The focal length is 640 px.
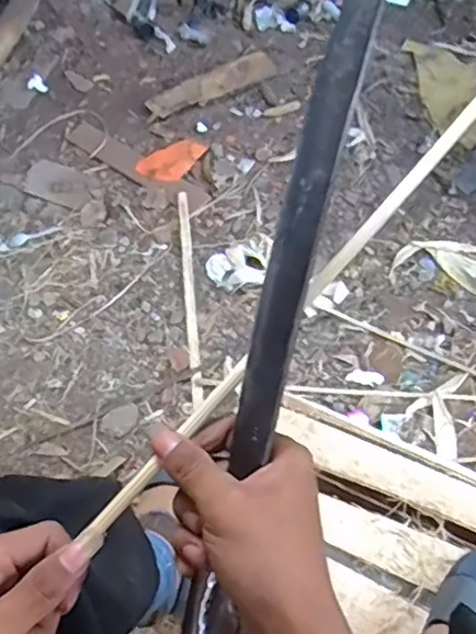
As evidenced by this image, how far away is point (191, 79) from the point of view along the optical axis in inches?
82.80

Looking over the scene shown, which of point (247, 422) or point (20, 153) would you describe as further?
point (20, 153)

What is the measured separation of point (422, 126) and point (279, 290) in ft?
6.221

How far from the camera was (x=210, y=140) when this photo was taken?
1964mm

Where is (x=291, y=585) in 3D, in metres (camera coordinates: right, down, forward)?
(0.024, 0.119, 0.280)

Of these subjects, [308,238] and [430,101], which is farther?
[430,101]

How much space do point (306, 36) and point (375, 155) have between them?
0.681 meters

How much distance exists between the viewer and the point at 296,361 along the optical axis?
1.490 metres

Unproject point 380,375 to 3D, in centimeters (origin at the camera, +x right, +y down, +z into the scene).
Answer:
(32.9, 13.6, 145.6)

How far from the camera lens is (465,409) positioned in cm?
140.1

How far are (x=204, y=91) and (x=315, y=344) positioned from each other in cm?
101.2

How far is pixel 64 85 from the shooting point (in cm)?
214.2

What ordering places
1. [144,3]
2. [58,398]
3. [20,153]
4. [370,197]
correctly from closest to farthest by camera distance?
[58,398], [370,197], [20,153], [144,3]

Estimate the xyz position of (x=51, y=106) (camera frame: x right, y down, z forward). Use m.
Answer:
(-0.598, -0.674, 2.096)

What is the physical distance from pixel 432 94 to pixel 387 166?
0.471m

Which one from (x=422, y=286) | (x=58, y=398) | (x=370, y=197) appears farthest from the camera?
(x=370, y=197)

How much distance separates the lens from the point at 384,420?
4.541 feet

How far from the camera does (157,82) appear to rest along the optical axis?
2.080m

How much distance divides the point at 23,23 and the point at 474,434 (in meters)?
2.033

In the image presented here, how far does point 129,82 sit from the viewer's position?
2.083m

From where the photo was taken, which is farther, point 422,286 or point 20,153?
point 20,153

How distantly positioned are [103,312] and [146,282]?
135 mm

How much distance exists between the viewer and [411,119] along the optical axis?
80.64 inches
